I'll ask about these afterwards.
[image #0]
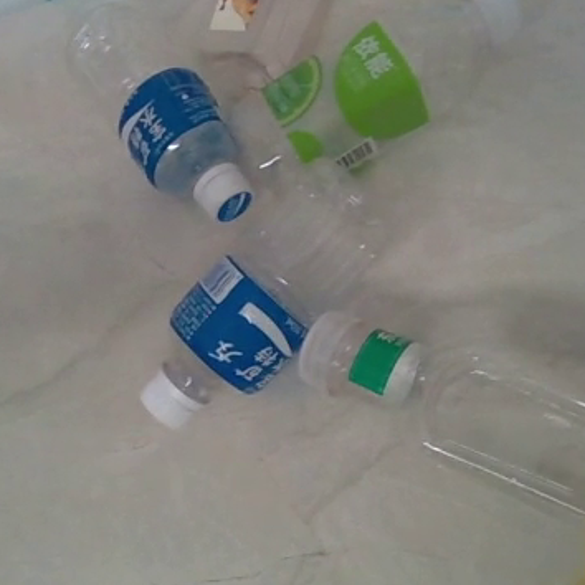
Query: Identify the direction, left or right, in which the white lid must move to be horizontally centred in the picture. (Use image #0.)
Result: right
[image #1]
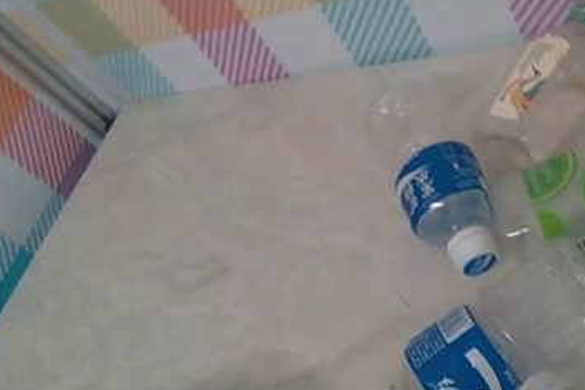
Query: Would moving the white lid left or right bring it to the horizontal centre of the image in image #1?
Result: left
